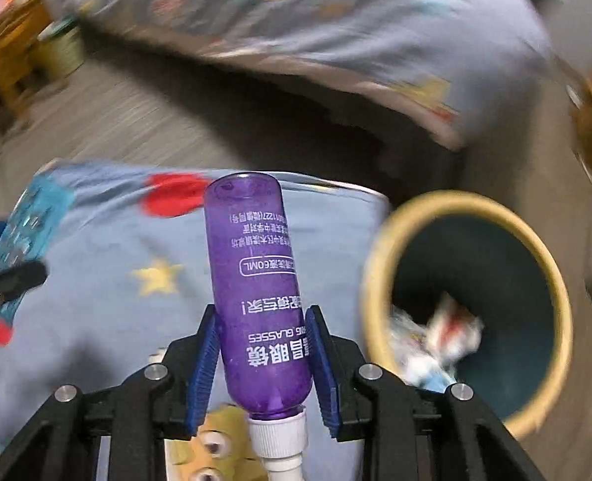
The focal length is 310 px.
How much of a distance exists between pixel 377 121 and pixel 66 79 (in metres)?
1.34

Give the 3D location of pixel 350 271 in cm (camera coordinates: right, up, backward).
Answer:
(5.2, -2.9, -28.6)

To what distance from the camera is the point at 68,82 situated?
95.7cm

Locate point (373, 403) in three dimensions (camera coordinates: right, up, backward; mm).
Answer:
(21, -41, -68)

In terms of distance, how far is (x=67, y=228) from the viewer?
0.31 m

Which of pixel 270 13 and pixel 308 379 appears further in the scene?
pixel 270 13

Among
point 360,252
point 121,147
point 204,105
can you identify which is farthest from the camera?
point 204,105

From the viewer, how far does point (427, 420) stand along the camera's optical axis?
0.214ft

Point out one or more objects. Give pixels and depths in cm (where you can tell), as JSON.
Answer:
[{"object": "blister pack", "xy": [30, 215]}, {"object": "purple spray bottle", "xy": [258, 275], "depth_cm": 10.8}]

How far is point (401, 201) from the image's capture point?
633mm

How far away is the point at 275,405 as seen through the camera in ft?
0.31

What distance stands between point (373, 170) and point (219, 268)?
0.62 meters

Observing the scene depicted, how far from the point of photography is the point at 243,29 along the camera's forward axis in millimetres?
496

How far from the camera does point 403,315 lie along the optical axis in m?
0.38

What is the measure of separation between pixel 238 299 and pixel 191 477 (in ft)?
0.68

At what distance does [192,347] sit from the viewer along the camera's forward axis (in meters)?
0.09

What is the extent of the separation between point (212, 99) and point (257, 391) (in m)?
0.88

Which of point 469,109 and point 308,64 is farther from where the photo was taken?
point 308,64
